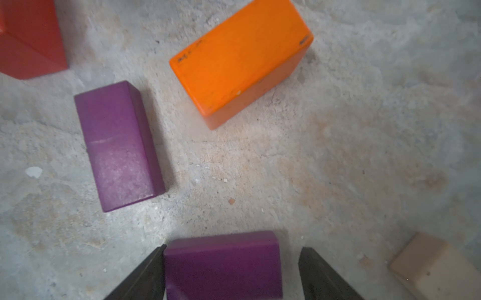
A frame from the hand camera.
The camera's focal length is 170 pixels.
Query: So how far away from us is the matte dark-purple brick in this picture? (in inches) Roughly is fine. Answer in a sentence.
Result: Its depth is about 3 in.
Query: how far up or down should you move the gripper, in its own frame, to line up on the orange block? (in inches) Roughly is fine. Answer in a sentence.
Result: You need 4 in up.
